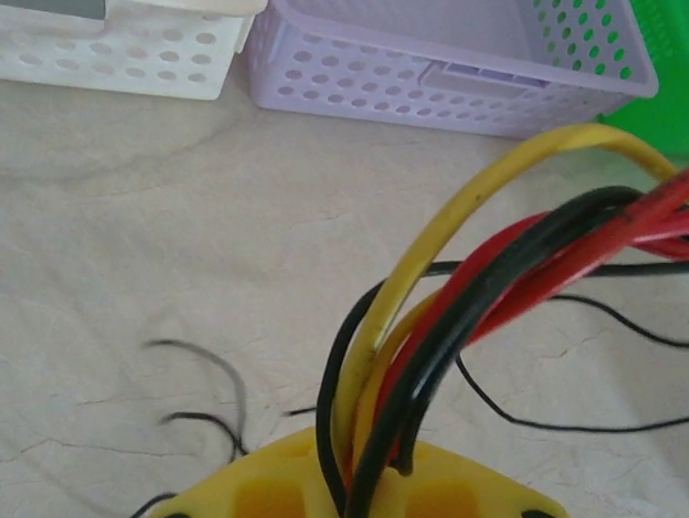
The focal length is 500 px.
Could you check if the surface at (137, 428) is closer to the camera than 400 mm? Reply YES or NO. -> YES.
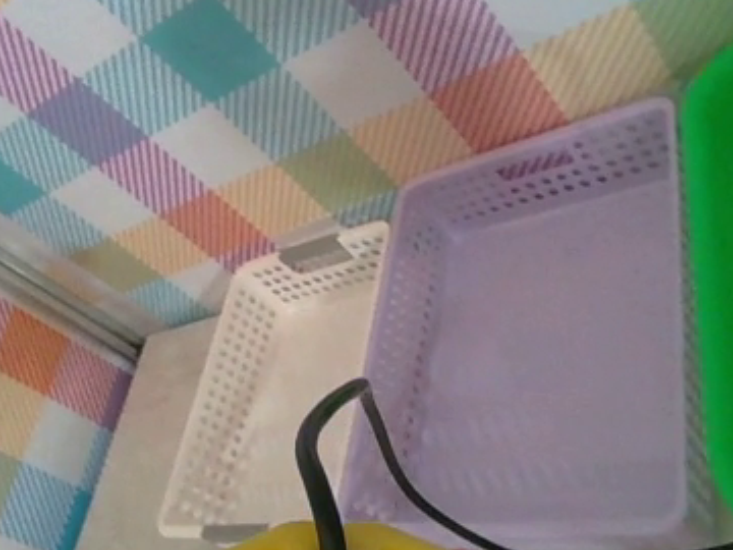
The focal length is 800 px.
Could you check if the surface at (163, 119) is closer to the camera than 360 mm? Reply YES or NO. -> NO.
